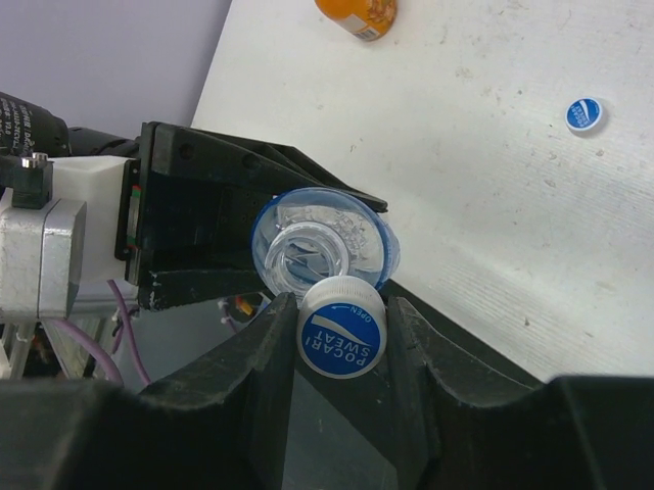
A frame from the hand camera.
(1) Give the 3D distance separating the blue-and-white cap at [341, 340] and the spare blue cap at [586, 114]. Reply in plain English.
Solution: Between the blue-and-white cap at [341, 340] and the spare blue cap at [586, 114], the distance is 33.1cm.
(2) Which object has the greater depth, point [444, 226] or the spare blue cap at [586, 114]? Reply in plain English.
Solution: Of the two, point [444, 226] and the spare blue cap at [586, 114], the farther is point [444, 226].
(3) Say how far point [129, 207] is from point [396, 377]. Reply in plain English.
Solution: As the crow flies, point [129, 207] to point [396, 377] is 15.9cm.
